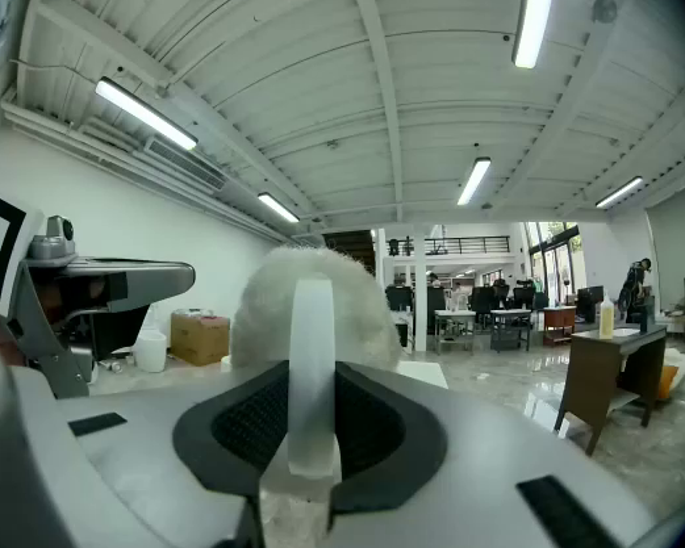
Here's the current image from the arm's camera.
The surface at (401, 141) and the surface at (250, 264): distance?

12.9 feet.

The surface at (247, 138) and the surface at (312, 150): distance?

2.7 feet.

The surface at (433, 338) and the surface at (272, 150): distance?

14.7 feet.

How much extra distance from the camera does the surface at (433, 338) have compared with the surface at (312, 150)?

5.7 feet.

From where this photo was taken, how far away is the surface at (247, 138)?

6.4 feet.

In this picture, how far from the camera is the surface at (401, 141)?

7.0 feet.

I want to know how far the surface at (272, 150) is from the camera.

7.4 feet.

